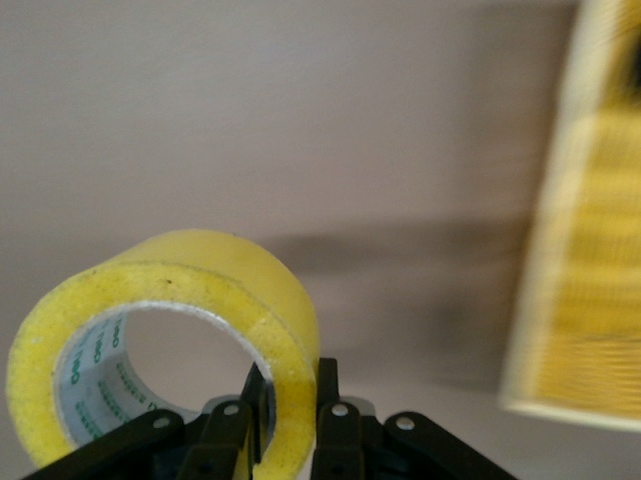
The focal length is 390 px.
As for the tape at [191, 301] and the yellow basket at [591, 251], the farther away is the yellow basket.
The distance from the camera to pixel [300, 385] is 13 cm.
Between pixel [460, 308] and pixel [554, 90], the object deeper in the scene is pixel [460, 308].
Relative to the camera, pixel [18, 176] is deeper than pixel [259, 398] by 16 cm.
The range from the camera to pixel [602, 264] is 29 cm.
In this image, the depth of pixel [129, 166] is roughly 29 cm.
